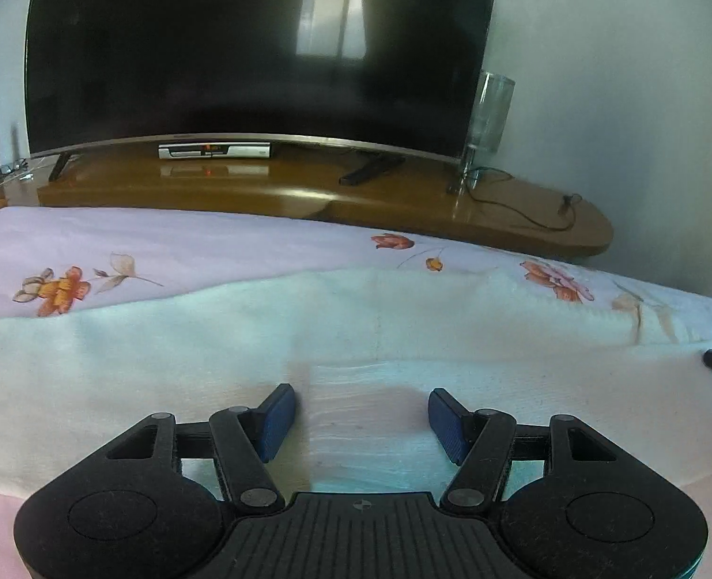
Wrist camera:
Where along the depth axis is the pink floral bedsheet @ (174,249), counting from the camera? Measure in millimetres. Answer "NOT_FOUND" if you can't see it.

The pink floral bedsheet @ (174,249) sits about 233 millimeters away.

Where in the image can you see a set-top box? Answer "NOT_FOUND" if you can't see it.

(214,151)

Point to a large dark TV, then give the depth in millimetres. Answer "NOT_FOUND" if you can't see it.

(259,64), 569 millimeters

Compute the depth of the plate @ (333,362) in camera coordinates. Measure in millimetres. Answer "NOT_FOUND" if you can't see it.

NOT_FOUND

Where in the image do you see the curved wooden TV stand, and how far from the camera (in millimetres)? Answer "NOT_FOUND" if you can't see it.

(316,197), 572 millimeters

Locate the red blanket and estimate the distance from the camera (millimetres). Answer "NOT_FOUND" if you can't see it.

NOT_FOUND

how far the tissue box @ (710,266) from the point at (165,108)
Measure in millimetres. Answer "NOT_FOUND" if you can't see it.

NOT_FOUND

